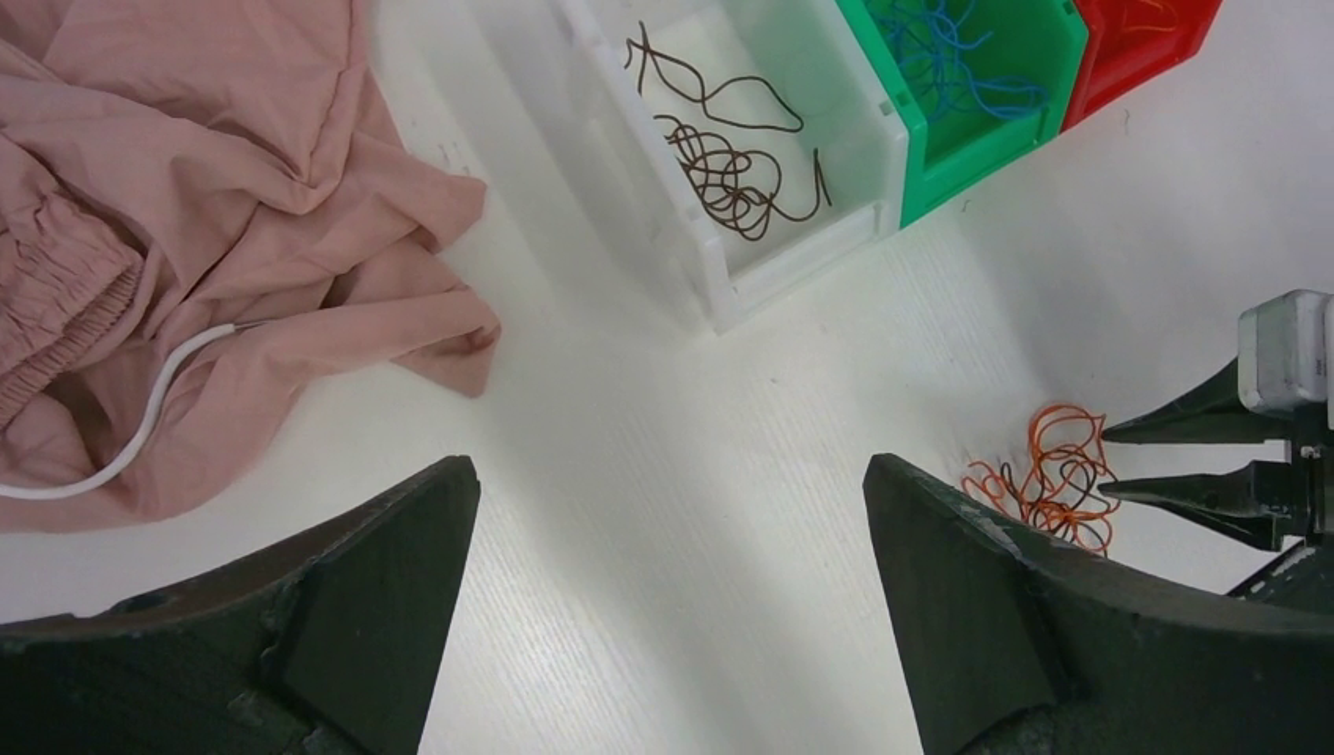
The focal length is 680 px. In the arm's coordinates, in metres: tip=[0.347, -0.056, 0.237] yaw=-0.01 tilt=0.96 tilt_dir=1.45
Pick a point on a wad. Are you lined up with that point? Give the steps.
Wad: at (1046, 480)
Where the gripper would land if lowered vertically: (607, 443)
Offset right in the picture: about 0.271 m
Offset up in the picture: about -0.025 m
Picture right, in the arm's axes = (cos(yaw), sin(yaw)) = (cos(-0.01), sin(-0.01)) = (1.000, -0.010)
Picture up, in the arm's axes = (-sin(yaw), cos(yaw)) = (0.010, 1.000)
Move = offset right * picture right + offset up * picture up = 0.271 * (1.000, -0.010) + (-0.025) * (0.010, 1.000) = (0.271, -0.028) m
New position = tip + move = (0.347, -0.056) + (0.271, -0.028) = (0.618, -0.084) m
Length of the move = sqrt(0.271^2 + (-0.028)^2) = 0.272 m
Lined up (within 0.02 m)? 0.272 >= 0.02, so no
